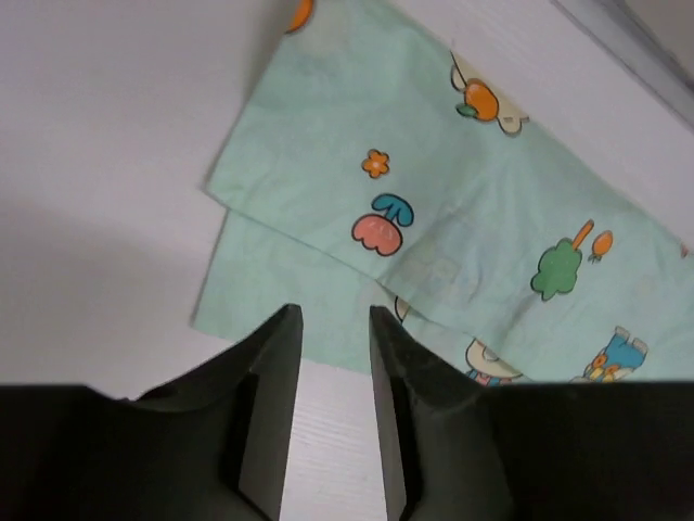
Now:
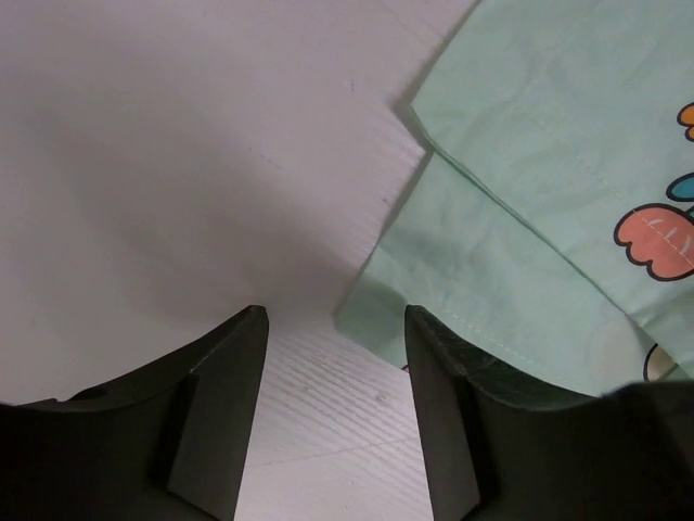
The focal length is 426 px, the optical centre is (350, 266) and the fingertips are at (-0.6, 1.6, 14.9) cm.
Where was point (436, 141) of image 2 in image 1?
[228, 204]
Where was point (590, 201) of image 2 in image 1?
[331, 219]
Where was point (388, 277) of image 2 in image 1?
[221, 288]
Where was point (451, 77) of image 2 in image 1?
[230, 167]
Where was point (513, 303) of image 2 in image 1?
[302, 288]
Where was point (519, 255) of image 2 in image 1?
[298, 259]
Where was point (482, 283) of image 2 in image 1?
[279, 280]
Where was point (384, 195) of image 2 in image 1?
[206, 240]
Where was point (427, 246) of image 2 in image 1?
[239, 265]
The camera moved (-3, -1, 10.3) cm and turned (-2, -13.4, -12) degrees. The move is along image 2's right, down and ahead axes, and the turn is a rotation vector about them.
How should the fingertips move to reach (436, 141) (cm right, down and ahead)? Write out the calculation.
Match in image 1: (228, 204)
Lens distortion: small
Corrected for the turn = (228, 204) rotated by (2, 13.4, 12) degrees = (346, 178)
Shift in x = 346 - 436 = -90 px
Pixels from centre = 346 - 350 = -4 px
Depth = (focal length * move right - pixels from centre * move ahead) / shift = (426 * (-3) - (-4) * 10.3) / (-90) = (-1278 - (-41.2)) / (-90) = -1236.8 / (-90) = 13.7 cm
Right of the camera = (x - centre x) * depth / focal length = (436 - 350) * 13.7 / 426 = 2.8 cm
Down from the camera = (y - centre y) * depth / focal length = (141 - 266) * 13.7 / 426 = -4.0 cm
Offset = (right, down, depth) - fingertips = (2.8, -4.0, 13.7) - (-0.6, 1.6, 14.9) = (3.4, -5.6, -1.2) cm
Would the fingertips close on that exact spot? no
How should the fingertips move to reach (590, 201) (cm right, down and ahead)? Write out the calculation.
Match in image 1: (331, 219)
Lens distortion: small
Corrected for the turn = (331, 219) rotated by (2, 13.4, 12) degrees = (443, 210)
Shift in x = 443 - 590 = -147 px
Pixels from centre = 443 - 350 = 93 px
Depth = (focal length * move right - pixels from centre * move ahead) / shift = (426 * (-3) - 93 * 10.3) / (-147) = (-1278 - 957.9) / (-147) = -2235.9 / (-147) = 15.2 cm
Right of the camera ~ 8.7 cm
Down from the camera ~ -2.4 cm
Offset = (right, down, depth) - fingertips = (8.7, -2.4, 15.2) - (-0.6, 1.6, 14.9) = (9.3, -4.0, 0.3) cm
Would the fingertips close on that exact spot? no
